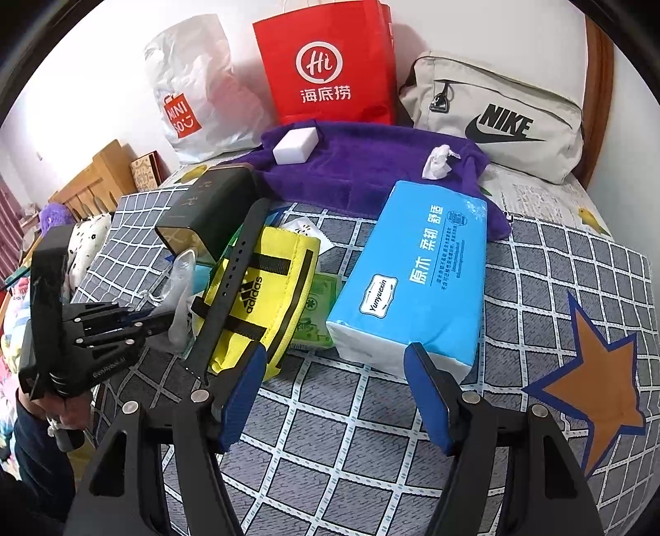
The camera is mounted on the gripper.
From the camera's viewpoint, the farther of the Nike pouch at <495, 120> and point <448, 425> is the Nike pouch at <495, 120>.
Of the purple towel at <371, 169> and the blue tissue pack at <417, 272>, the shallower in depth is the blue tissue pack.
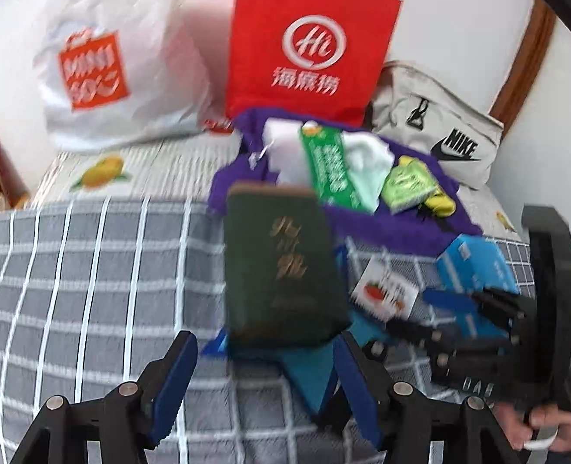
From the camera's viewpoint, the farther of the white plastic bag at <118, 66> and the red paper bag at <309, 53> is the red paper bag.
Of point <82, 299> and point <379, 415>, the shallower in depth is point <379, 415>.
